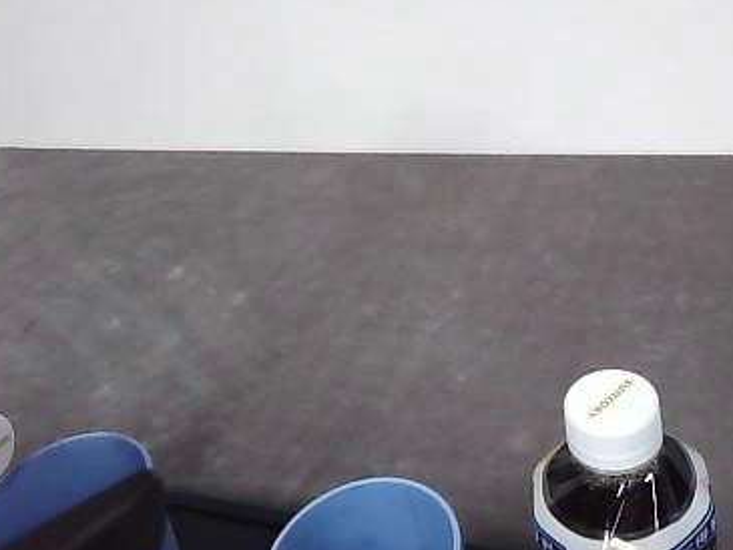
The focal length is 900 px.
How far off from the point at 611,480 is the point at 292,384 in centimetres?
37.3

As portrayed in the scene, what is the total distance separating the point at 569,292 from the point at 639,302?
0.051 m

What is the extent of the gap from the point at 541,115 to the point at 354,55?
0.175 m

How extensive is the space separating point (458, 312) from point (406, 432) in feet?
0.383

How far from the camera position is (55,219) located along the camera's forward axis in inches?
34.97

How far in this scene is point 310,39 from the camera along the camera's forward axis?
82.1 cm

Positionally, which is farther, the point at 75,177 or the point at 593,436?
the point at 75,177

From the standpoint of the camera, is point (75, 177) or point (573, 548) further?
point (75, 177)

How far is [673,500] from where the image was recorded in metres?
0.281

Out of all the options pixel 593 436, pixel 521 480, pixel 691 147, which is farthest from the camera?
pixel 691 147

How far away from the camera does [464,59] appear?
2.543 ft

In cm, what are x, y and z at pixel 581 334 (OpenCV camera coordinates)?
(14.5, 4.0, 60.1)

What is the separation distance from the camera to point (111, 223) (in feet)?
2.830

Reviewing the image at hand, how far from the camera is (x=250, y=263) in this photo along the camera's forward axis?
0.758 meters

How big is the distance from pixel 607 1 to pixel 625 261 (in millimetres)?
212

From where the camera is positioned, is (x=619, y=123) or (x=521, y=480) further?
(x=619, y=123)

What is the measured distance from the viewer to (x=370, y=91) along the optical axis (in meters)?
0.831

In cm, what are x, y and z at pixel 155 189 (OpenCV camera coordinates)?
(-19.9, -8.1, 89.5)

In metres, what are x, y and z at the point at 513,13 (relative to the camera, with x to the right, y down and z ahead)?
(0.120, -0.215, 0.733)

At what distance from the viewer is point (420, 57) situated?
0.790 m

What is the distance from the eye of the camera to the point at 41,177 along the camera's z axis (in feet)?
3.171

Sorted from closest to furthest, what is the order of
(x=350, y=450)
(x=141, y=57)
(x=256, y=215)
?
(x=350, y=450) → (x=256, y=215) → (x=141, y=57)

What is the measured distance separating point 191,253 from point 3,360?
0.164m
